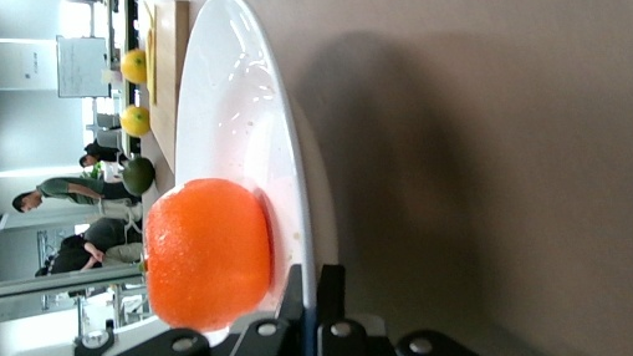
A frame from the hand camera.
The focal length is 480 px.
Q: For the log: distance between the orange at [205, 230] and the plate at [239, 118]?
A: 7.3 cm
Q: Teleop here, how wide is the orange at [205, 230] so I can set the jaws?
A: 5.5 cm
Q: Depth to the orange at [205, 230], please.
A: 21.2 cm
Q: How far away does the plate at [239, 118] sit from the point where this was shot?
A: 26.5 cm
